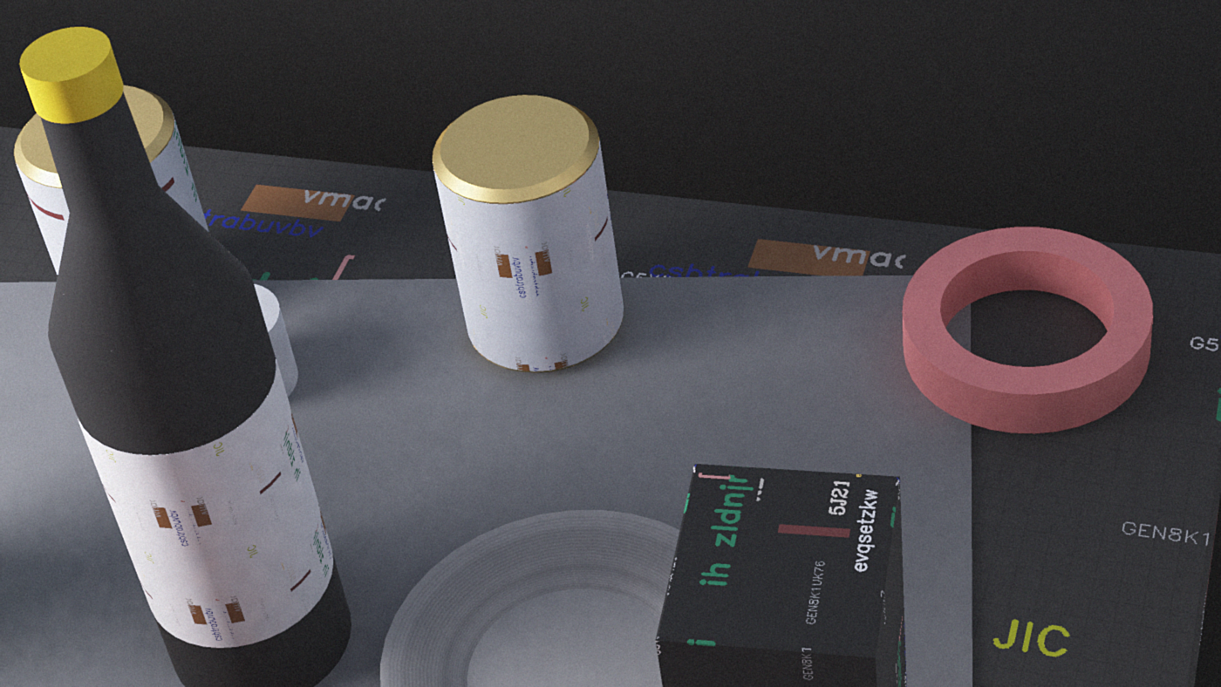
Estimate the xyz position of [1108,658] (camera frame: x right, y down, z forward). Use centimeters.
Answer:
(19.7, 12.4, 89.6)

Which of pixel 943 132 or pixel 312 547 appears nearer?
pixel 312 547

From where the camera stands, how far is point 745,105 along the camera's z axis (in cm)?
142.3

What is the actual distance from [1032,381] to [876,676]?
1.093 ft

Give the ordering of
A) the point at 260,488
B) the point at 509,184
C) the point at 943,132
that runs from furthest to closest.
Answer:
the point at 943,132 > the point at 509,184 > the point at 260,488

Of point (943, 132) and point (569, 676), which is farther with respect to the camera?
point (943, 132)

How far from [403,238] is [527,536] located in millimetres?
232

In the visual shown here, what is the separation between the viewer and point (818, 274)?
1079mm

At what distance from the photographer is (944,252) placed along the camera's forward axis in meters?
1.041

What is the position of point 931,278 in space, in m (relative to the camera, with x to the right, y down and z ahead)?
(0.146, -0.029, 1.029)

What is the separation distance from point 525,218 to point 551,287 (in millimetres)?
42

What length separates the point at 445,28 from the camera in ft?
4.756

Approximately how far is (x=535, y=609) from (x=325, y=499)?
12.2 cm

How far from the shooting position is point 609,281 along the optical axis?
103.2cm

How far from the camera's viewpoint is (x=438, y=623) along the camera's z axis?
929 millimetres

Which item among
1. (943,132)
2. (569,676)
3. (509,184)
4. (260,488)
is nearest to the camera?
(260,488)

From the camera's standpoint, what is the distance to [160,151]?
40.40 inches

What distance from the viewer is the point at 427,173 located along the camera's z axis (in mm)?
1167

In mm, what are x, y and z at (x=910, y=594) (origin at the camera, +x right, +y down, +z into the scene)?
(122, 102, 928)

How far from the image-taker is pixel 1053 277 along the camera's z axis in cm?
104.2

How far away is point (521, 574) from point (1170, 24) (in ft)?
1.866

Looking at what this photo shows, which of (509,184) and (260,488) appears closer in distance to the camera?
(260,488)

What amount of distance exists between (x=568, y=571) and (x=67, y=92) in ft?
1.040
